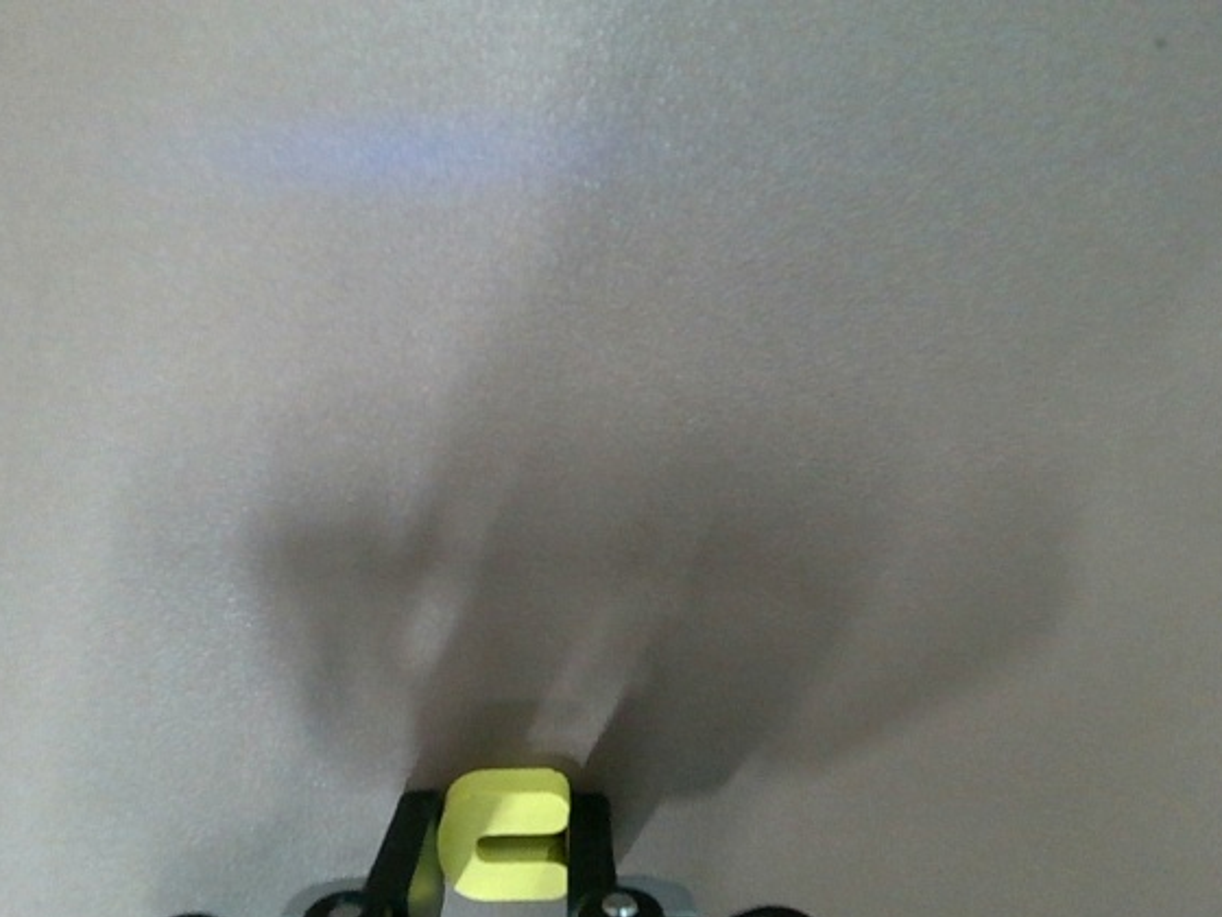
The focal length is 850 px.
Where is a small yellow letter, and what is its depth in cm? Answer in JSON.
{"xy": [509, 839], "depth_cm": 15.3}
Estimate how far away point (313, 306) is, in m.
0.13
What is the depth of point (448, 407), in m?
0.14
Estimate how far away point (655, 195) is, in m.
0.12
